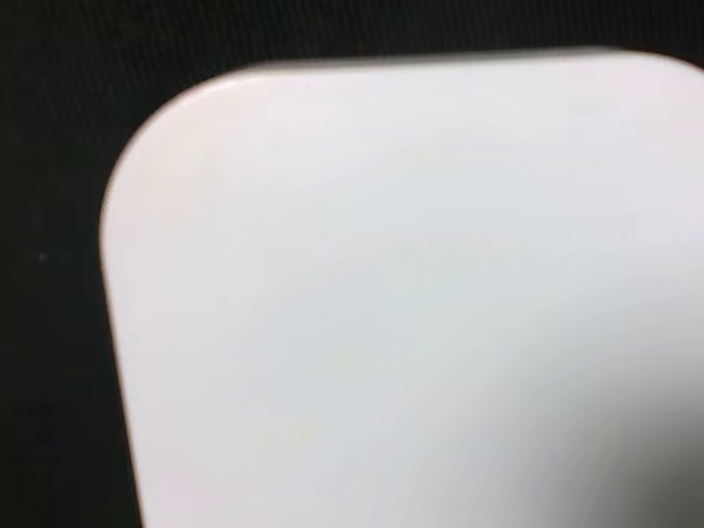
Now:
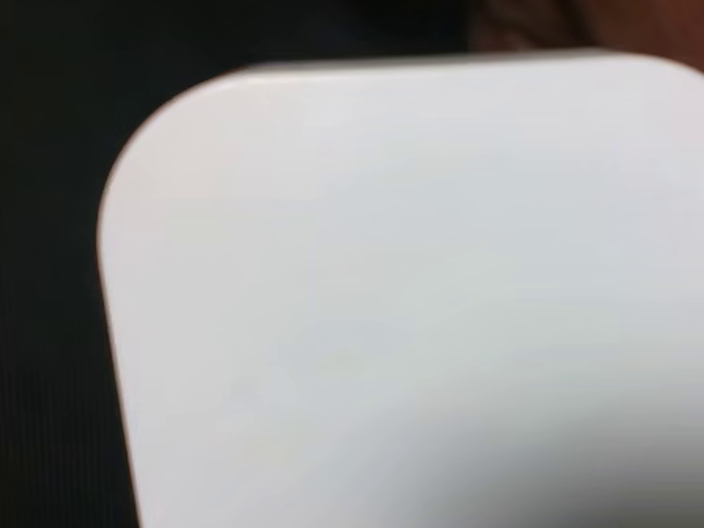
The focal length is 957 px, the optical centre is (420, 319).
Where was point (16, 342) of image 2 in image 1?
out of view
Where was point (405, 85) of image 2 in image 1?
moved
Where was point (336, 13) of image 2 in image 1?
out of view
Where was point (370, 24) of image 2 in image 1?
out of view
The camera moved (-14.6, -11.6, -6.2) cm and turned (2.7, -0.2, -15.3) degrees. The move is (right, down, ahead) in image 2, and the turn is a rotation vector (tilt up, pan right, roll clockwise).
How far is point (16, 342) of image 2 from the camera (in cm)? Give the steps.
In image 1: out of view, so can't triangulate
Depth by eye ≈ 25.4 cm
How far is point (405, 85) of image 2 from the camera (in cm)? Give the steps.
In image 1: it moved, so can't triangulate
Depth by eye ≈ 8.0 cm
